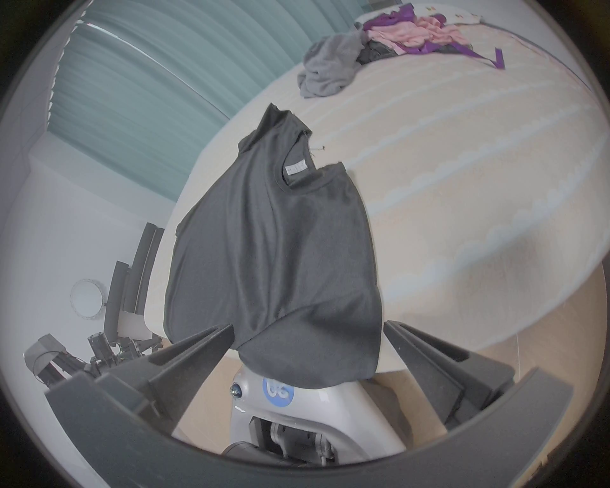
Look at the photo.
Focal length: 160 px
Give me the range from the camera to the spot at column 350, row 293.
roughly 13.3 cm
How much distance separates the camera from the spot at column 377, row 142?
roughly 17.1 cm
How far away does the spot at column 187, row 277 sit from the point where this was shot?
roughly 34.7 cm
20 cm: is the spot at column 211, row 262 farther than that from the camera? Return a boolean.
true
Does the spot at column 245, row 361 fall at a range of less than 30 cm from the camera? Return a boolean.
true
